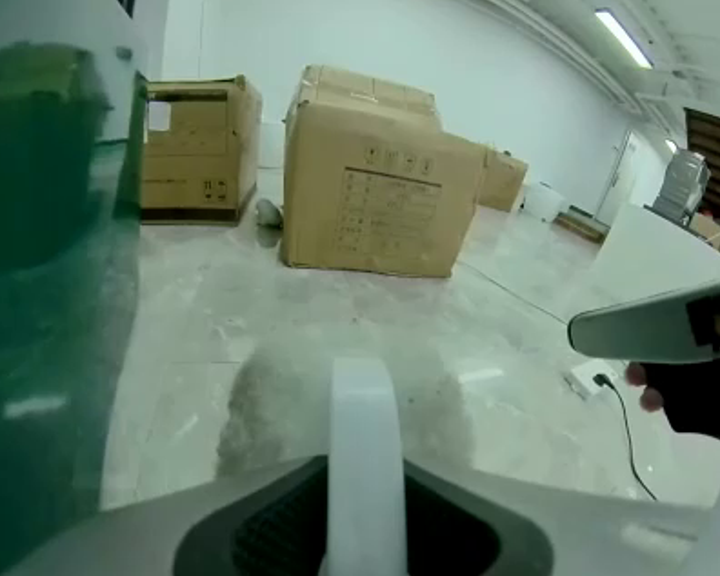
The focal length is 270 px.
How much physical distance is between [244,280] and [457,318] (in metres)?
0.57

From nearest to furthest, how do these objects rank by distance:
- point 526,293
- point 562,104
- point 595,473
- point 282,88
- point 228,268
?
point 595,473 → point 228,268 → point 526,293 → point 282,88 → point 562,104

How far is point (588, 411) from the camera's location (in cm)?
49.2

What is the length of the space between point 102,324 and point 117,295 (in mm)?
82

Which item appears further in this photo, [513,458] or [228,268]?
[228,268]

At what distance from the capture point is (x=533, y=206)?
149.18 inches

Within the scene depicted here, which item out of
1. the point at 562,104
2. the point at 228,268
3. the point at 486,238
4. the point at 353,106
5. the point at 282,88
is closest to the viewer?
the point at 228,268

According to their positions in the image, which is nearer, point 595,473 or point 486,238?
point 595,473

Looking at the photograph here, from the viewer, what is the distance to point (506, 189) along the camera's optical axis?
300.4cm

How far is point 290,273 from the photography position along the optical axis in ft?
2.49

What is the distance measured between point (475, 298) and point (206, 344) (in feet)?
2.51

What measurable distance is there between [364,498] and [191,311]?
1.955 ft

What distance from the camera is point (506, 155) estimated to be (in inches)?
109.54

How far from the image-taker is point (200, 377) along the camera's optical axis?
15.78 inches

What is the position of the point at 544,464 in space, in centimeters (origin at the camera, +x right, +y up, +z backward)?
(32.2, -29.4, -36.5)

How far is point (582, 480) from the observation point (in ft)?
1.11

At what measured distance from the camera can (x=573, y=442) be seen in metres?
0.41

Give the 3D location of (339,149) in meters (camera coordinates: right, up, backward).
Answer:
(-0.049, 0.336, -0.643)

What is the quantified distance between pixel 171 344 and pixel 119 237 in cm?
21.2

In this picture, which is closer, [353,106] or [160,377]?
[160,377]

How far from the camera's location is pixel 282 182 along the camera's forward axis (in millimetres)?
1913

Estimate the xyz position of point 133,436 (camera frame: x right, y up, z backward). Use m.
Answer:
(-0.315, -0.198, -0.280)

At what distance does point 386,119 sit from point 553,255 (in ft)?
5.87
